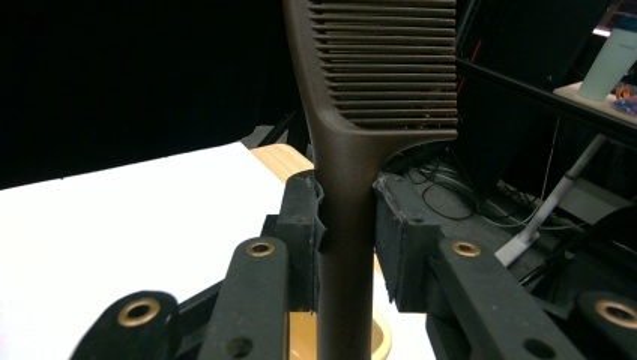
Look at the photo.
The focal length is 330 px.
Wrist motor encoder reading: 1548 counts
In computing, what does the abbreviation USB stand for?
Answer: Universal Serial Bus
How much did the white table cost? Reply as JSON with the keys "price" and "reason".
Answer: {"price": null, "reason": "The photo doesn't show what the table cost."}
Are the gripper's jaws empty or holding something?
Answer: The gripper's jaws are holding something between them.
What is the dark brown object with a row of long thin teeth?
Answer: It is a comb.
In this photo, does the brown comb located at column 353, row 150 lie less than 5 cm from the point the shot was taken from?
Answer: No.
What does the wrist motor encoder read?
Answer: 1548 counts
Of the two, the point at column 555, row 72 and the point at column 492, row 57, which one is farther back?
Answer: The point at column 492, row 57.
